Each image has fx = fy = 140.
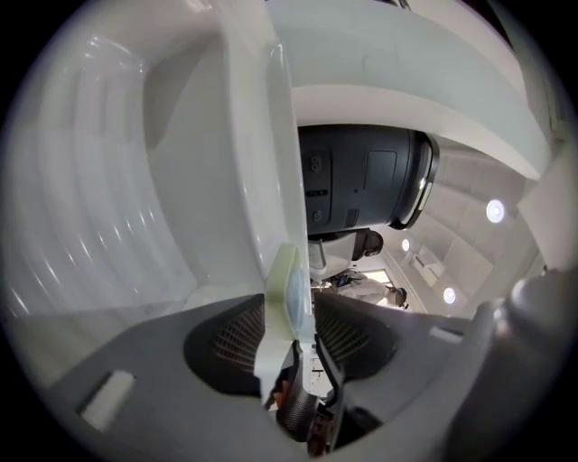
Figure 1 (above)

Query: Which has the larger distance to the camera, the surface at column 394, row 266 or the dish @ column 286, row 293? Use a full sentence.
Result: Comparing the dish @ column 286, row 293 and the surface at column 394, row 266, the more distant object is the surface at column 394, row 266.
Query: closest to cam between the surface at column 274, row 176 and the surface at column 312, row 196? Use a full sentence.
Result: In the depth comparison of the surface at column 274, row 176 and the surface at column 312, row 196, the closer one is the surface at column 274, row 176.
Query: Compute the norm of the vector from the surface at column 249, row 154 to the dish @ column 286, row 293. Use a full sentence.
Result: The surface at column 249, row 154 and the dish @ column 286, row 293 are 113 mm apart.
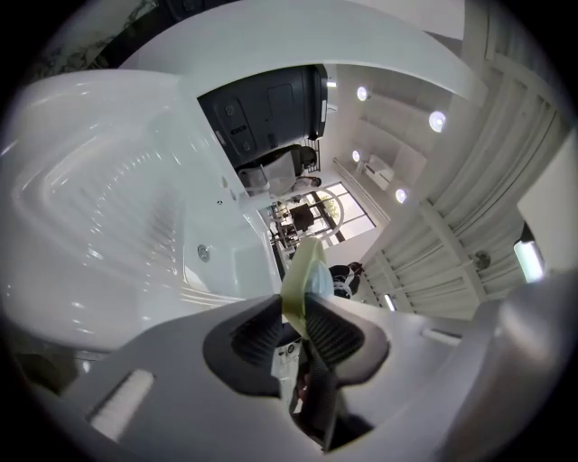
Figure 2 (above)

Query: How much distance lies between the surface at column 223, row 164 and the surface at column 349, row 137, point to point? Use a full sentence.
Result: As the crow flies, the surface at column 223, row 164 to the surface at column 349, row 137 is 6915 mm.
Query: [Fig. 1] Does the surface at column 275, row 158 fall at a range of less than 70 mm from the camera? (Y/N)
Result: N
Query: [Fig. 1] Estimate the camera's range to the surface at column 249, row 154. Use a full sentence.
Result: The surface at column 249, row 154 has a depth from the camera of 86 mm.
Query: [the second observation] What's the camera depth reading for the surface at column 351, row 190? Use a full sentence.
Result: The camera is separated from the surface at column 351, row 190 by 6072 mm.
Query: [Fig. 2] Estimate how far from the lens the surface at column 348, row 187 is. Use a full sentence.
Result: The camera's distance to the surface at column 348, row 187 comes out to 6144 mm.
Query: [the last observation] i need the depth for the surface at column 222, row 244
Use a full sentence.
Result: The camera is separated from the surface at column 222, row 244 by 503 mm.
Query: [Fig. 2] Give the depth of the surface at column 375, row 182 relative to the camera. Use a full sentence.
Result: The surface at column 375, row 182 sits 5328 mm from the camera.
